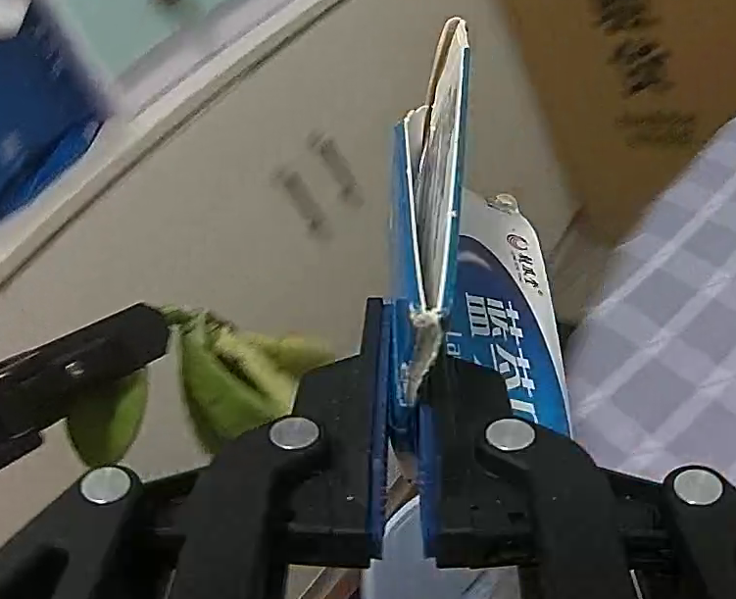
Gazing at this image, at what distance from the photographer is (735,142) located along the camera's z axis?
0.27 m

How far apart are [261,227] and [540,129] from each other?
632mm

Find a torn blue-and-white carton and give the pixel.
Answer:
(435,188)

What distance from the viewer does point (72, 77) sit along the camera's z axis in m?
0.69

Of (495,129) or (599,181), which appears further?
(599,181)

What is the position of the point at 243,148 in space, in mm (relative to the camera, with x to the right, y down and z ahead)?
(-149, -175, 692)

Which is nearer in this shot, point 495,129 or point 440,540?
point 440,540

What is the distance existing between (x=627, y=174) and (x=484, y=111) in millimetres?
317

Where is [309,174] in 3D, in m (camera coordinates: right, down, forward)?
(-0.076, -0.159, 0.763)

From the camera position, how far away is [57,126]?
2.252 feet

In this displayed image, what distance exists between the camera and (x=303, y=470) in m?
0.08

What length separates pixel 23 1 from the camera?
0.59m

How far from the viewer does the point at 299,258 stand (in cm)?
78.2

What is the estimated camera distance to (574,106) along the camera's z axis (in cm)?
101.0

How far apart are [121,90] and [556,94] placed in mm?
748

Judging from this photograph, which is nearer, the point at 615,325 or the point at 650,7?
the point at 615,325

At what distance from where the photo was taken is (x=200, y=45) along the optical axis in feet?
2.39

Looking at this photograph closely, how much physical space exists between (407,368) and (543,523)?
37 mm
